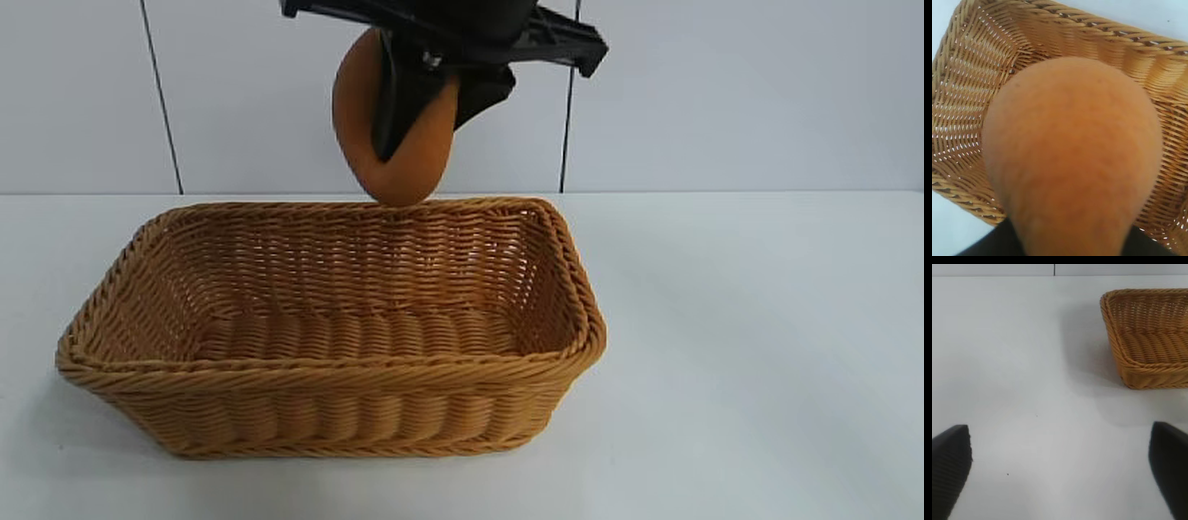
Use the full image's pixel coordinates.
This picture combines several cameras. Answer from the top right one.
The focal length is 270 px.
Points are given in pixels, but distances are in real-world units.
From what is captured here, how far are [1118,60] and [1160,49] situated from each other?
43mm

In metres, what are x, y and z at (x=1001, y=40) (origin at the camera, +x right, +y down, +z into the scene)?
(-0.061, -0.091, 0.285)

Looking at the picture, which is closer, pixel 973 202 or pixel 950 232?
pixel 973 202

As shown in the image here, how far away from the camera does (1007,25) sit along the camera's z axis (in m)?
0.27

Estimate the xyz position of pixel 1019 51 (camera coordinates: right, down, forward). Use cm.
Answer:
(-4.6, -8.6, 30.6)

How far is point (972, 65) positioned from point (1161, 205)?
9.11 inches

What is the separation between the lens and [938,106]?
26.3cm

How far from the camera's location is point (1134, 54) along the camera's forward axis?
0.716 ft

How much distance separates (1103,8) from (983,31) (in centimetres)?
12.8

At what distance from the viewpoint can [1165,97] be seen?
26.4 cm

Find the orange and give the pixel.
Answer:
(1074, 160)

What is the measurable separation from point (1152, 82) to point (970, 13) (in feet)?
0.58

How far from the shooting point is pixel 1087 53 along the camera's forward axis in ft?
0.84

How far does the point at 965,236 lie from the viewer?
33.3cm

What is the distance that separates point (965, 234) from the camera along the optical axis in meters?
0.33

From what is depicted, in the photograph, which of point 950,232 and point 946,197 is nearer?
point 946,197

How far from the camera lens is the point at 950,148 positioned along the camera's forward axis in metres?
0.28
